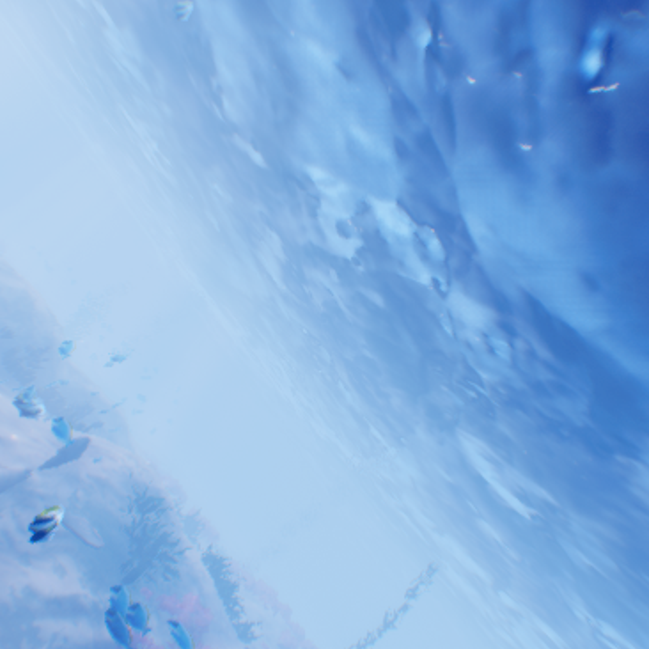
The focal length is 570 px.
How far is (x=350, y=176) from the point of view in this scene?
15.5m

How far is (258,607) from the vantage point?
96.5 ft

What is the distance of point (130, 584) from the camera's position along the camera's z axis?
596 inches

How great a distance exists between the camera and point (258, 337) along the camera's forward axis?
1917 inches

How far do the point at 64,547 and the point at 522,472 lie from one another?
1359 cm

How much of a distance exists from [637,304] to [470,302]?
4.94 metres

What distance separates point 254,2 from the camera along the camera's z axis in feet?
45.9

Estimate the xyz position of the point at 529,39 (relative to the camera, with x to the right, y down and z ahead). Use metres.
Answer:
(2.92, -4.05, 8.18)

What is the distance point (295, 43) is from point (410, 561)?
179ft

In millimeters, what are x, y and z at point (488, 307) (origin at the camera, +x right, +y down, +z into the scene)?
(3950, -395, 13699)

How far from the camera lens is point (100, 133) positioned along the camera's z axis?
5122 centimetres

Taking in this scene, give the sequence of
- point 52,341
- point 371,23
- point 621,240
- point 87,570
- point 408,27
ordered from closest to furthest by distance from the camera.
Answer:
point 621,240
point 408,27
point 371,23
point 87,570
point 52,341

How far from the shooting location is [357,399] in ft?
104

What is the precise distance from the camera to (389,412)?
27598 mm

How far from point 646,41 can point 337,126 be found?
8421 mm

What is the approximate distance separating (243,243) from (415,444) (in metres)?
14.0

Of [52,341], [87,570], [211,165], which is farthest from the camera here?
[211,165]

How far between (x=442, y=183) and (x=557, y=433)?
7.30 m

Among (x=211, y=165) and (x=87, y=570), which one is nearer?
(x=87, y=570)

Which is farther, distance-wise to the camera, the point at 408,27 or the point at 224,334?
the point at 224,334

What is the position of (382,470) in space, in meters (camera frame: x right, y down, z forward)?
(3.98, 10.13, 39.02)

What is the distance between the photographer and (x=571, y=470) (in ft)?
50.4

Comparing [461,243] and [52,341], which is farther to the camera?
[52,341]
